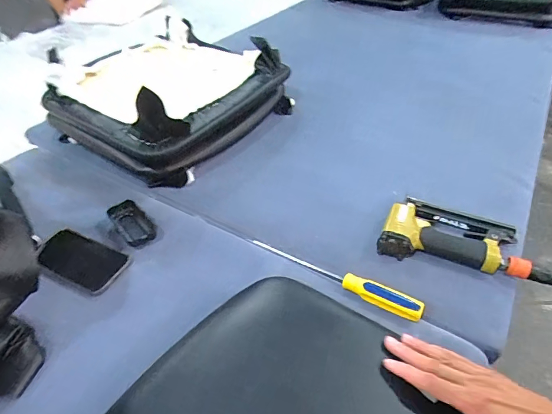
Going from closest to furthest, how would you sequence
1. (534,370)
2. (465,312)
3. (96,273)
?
1. (465,312)
2. (96,273)
3. (534,370)

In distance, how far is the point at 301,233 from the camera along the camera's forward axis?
665 millimetres

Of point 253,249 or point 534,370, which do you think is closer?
point 253,249

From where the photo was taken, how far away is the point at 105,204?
73.0 centimetres

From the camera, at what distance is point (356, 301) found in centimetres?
55.5

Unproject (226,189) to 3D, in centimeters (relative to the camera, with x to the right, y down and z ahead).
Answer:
(-9.8, -3.4, 73.3)

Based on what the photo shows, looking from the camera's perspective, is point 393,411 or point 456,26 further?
point 456,26

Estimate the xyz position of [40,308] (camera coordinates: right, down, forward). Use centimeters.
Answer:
(-34.0, 14.7, 53.8)

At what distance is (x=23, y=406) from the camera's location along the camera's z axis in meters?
0.456

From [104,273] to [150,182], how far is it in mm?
234

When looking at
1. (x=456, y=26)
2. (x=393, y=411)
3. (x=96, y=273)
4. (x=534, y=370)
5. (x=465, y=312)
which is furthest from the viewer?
(x=456, y=26)

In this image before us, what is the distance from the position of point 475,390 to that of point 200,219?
49.7 cm

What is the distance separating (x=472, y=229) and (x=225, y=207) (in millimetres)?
434

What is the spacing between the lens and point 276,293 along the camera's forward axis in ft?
1.614

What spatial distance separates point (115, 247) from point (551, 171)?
2.336m

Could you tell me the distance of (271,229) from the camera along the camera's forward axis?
67.6 centimetres

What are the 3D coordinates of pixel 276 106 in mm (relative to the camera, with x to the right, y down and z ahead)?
(2, -255, 946)

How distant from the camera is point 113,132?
2.361 feet

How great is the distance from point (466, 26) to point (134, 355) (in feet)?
5.233

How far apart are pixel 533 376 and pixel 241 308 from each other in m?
1.290

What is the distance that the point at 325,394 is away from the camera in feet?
1.333

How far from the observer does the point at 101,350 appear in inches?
20.41

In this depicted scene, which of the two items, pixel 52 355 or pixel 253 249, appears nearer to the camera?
pixel 52 355
